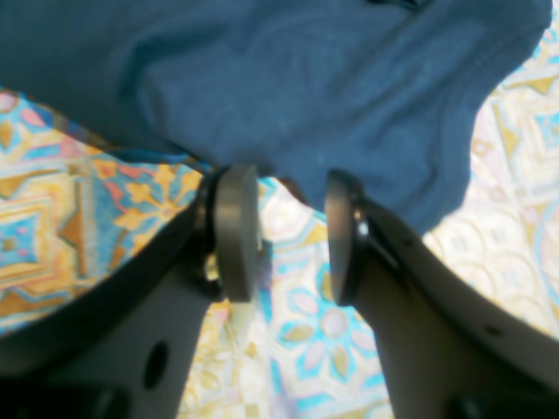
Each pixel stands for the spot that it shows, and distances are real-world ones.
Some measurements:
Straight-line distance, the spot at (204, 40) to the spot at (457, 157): 180 mm.
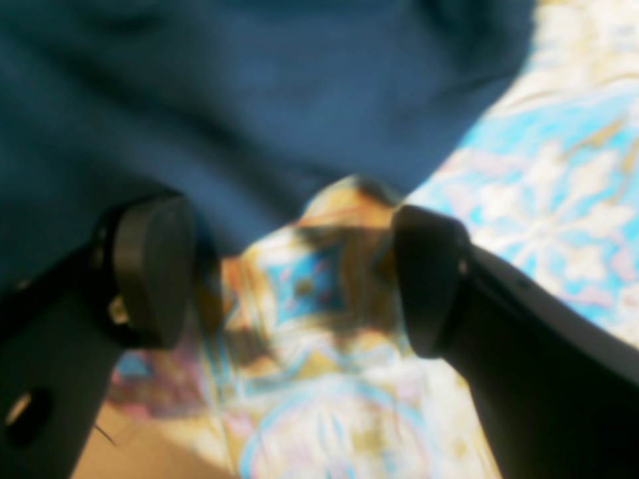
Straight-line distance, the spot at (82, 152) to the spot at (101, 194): 15 mm.
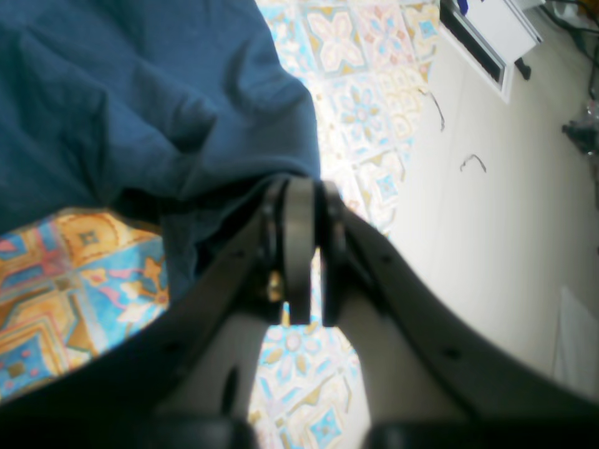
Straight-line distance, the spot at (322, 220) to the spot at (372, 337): 40 mm.
